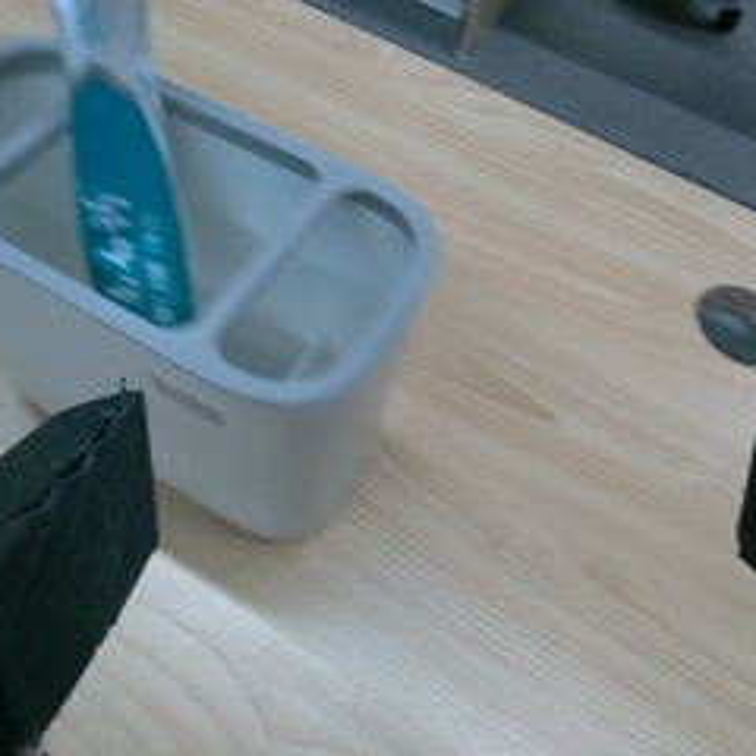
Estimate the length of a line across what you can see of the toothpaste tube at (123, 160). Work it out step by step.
True size ≈ 2.4 cm
Edges: (78, 168), (168, 154)
Size in pixels = √((168 − 78)² + (168 − 154)²) = 91 px
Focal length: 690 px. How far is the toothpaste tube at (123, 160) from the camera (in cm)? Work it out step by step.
Depth = focal length × true size / size in pixels = 690 × 2.4 / 91 = 18.2 cm
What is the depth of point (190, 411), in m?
0.175
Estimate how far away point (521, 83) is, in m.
1.399
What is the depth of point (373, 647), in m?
0.234
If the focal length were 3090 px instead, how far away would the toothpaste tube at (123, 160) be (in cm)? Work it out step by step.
Depth = focal length × true size / size in pixels = 3090 × 2.4 / 91 = 81.5 cm
